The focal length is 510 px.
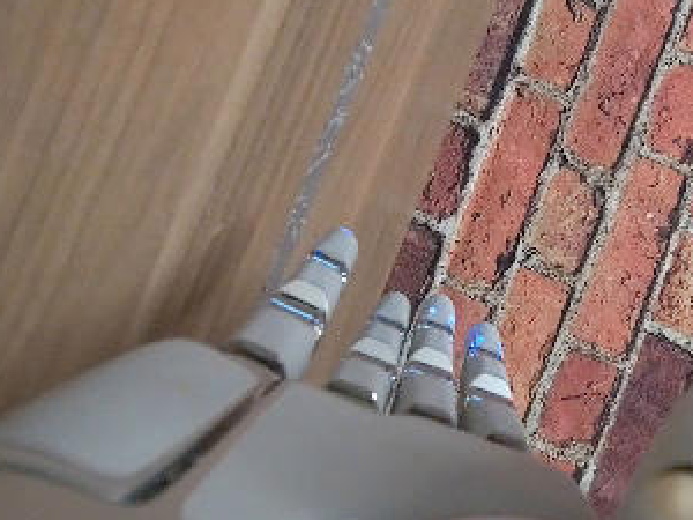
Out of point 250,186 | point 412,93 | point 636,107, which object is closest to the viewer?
point 250,186

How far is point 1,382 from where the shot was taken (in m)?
0.146

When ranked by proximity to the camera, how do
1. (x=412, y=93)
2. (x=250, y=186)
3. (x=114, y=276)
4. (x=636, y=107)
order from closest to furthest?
(x=114, y=276) < (x=250, y=186) < (x=412, y=93) < (x=636, y=107)

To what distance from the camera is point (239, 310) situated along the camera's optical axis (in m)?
0.245

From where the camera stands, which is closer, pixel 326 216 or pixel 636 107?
pixel 326 216

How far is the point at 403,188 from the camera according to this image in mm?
431

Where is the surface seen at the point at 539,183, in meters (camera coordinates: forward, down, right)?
(0.480, -0.070, 0.190)

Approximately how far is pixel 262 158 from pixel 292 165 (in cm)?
2.6

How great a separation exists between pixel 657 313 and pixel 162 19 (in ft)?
1.503

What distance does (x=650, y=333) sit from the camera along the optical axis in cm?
43.8

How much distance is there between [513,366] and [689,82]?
311 mm

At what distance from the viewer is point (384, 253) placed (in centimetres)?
45.3

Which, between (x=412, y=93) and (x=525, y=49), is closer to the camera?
(x=412, y=93)

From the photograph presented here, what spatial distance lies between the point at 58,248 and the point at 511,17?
1.567ft

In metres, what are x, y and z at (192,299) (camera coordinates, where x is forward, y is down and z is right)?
(0.208, 0.014, -0.053)

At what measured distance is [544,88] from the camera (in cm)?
48.8

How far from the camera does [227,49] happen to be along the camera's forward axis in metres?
0.174

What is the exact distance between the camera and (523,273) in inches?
18.76

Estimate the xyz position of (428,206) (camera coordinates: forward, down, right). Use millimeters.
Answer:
(508, -48, 84)

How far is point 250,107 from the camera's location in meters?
0.195

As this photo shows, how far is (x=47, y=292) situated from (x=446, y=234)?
0.393 m

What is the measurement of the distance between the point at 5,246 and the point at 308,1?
0.410ft

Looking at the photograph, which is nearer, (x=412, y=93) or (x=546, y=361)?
(x=412, y=93)
